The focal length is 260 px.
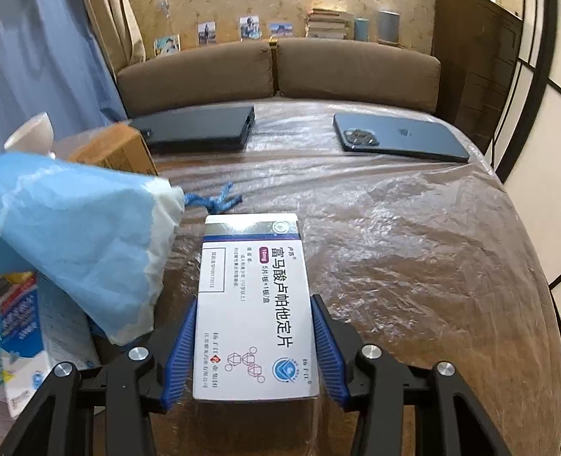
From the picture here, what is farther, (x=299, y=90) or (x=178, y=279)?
(x=299, y=90)

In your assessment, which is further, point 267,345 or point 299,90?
point 299,90

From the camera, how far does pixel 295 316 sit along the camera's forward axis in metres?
0.108

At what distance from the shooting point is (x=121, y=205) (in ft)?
0.342

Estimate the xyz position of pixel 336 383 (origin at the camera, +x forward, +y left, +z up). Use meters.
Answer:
(0.070, -0.018, -0.047)

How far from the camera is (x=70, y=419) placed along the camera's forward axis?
0.122 feet

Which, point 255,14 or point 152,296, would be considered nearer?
point 152,296

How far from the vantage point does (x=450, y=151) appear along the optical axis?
0.222m

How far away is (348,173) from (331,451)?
188 millimetres

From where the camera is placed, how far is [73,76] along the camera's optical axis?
0.861m

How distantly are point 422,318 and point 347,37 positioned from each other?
1.620 metres

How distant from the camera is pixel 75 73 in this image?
0.874 metres

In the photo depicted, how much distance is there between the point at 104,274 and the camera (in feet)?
0.304

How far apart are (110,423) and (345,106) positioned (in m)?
0.336

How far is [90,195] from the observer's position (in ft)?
0.310

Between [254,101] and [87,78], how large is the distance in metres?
0.965

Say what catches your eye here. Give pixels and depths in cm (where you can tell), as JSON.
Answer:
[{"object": "medicine box", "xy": [255, 307], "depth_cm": 10.9}, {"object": "wooden table", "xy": [489, 351]}]

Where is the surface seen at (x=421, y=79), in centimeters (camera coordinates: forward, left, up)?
(113.8, -79.0, 81.5)
